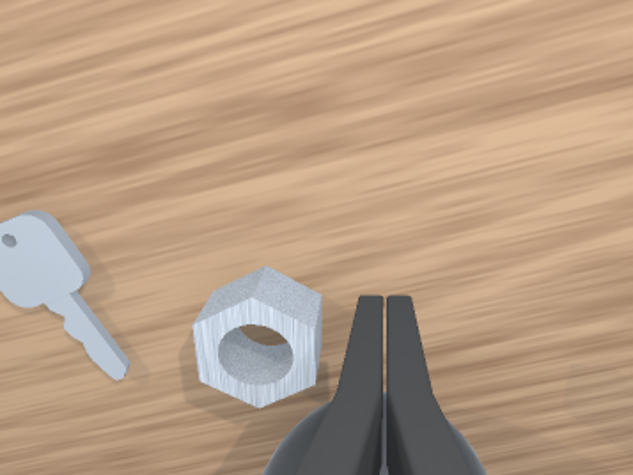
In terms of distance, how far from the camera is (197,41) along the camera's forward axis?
0.110 meters

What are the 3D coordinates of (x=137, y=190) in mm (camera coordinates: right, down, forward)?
(-47, -13, 130)

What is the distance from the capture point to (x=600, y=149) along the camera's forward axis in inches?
4.26

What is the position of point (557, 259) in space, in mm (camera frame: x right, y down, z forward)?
(70, 6, 123)

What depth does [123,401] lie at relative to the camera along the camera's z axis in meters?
0.164

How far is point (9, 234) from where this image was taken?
0.139m

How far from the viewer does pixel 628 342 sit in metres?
0.132

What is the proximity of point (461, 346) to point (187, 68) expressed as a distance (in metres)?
0.112

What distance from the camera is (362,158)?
0.386 feet

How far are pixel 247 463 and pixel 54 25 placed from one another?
0.147 m

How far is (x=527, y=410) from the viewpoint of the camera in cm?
14.7

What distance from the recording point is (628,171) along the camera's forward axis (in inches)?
4.31
